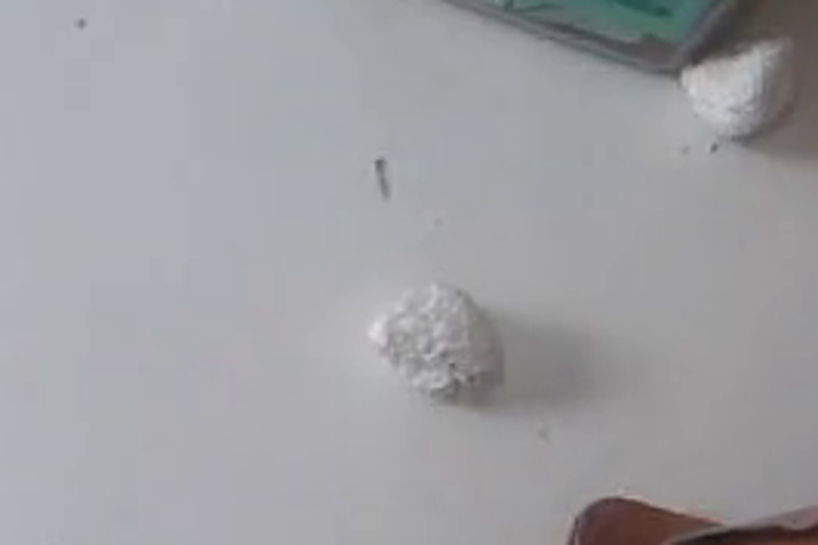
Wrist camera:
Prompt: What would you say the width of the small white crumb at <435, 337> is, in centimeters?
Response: Approx. 2.1 cm

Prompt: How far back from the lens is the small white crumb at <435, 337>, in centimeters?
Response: Approx. 24.1 cm

